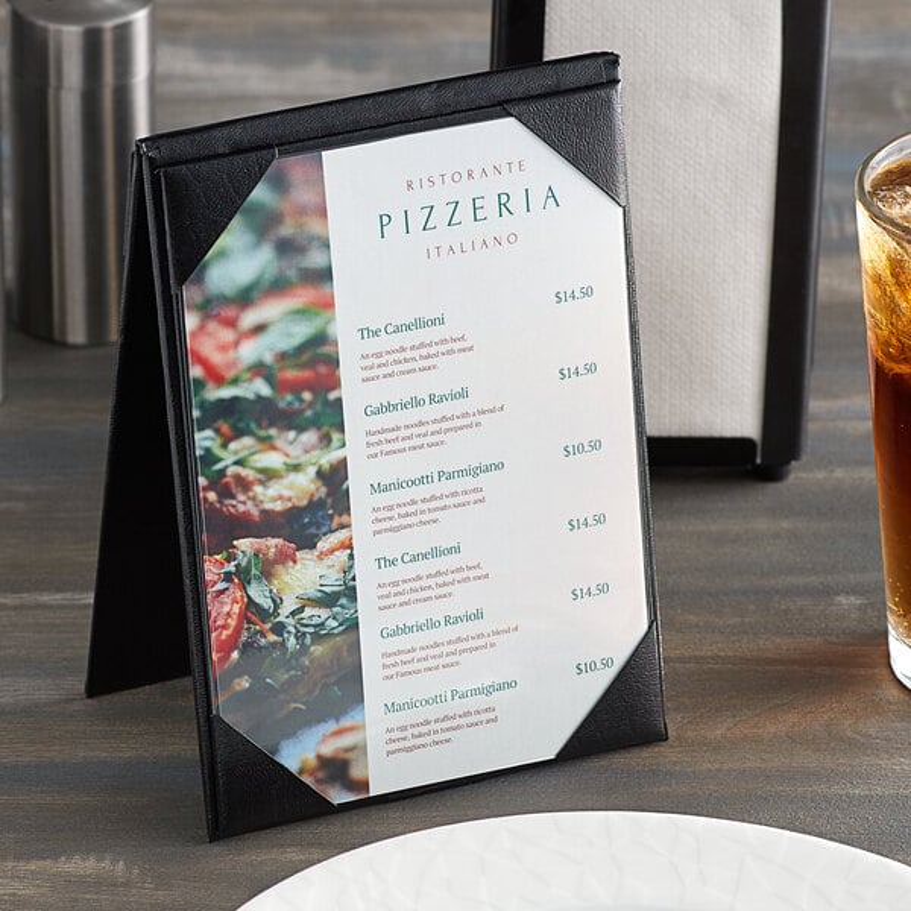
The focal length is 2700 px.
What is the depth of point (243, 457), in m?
0.708
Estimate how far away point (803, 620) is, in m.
0.811
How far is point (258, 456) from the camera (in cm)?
71.0
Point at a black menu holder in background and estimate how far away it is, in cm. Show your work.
Position in the image: (166, 407)
Opposite edges: (214, 838), (390, 91)
Size in pixels = sqrt((390 - 214)^2 + (838 - 91)^2) = 767 px
Real size: about 20.5 cm
Depth = focal length * real size / size in pixels = 2700 * 20.5 / 767 = 72.2 cm
